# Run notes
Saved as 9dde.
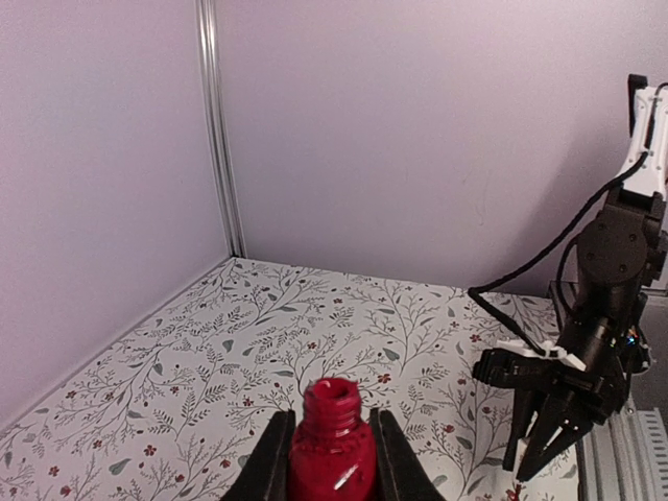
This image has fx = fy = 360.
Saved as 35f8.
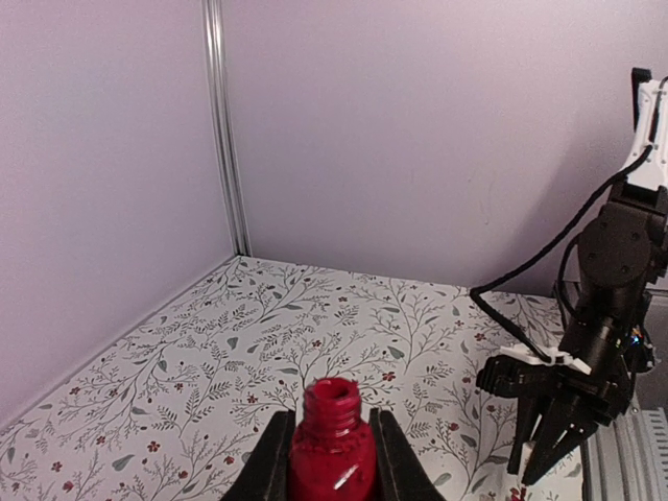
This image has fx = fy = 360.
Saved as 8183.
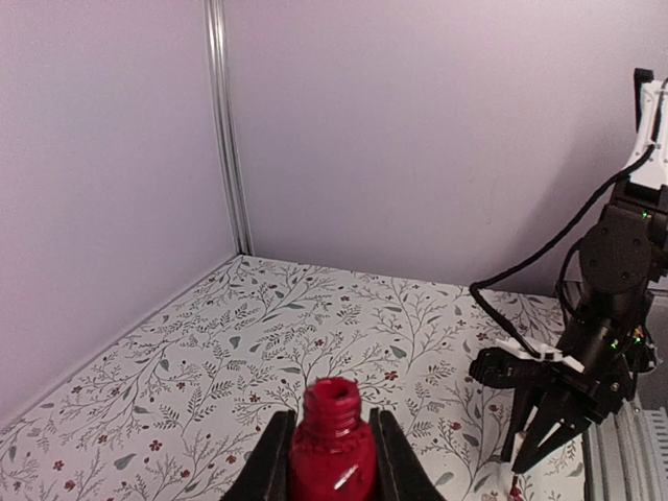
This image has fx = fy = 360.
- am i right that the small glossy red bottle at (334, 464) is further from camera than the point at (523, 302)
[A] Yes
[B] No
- B
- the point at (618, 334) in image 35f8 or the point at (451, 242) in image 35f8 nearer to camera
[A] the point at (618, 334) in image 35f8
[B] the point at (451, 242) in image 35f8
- A
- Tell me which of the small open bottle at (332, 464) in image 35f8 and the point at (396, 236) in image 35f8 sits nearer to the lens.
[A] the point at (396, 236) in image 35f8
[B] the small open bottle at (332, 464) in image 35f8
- B
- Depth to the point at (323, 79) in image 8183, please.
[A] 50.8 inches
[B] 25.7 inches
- B
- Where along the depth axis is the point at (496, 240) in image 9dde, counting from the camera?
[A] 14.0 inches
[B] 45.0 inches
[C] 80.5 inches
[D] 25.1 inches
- D
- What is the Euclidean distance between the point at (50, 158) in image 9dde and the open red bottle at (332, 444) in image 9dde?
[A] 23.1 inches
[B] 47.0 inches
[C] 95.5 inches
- A
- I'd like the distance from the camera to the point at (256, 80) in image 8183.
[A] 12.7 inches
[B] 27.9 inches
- B
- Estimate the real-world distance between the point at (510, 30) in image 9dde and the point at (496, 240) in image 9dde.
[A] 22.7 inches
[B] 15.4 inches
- B
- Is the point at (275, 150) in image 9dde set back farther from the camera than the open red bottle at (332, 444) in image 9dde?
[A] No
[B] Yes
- B
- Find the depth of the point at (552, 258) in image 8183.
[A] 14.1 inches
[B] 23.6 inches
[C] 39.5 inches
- B
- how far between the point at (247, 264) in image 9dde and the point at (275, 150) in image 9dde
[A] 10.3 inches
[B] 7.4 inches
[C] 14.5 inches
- A
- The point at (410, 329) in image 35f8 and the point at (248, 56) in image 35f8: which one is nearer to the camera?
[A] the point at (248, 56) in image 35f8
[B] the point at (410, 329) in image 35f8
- B
